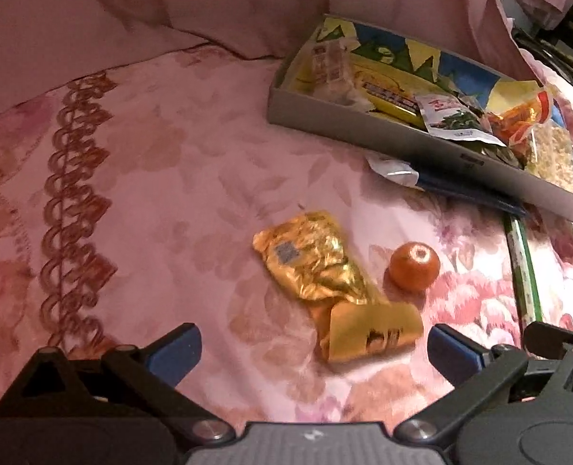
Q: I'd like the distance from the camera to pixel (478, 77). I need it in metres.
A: 0.431 metres.
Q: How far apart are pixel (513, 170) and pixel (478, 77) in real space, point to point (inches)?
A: 9.8 inches.
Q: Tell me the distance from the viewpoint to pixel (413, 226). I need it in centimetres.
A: 26.3 centimetres.
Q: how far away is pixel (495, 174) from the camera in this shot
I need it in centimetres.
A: 28.1 centimetres.
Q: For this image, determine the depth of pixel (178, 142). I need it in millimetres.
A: 266 millimetres.
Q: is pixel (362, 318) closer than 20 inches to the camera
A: Yes.
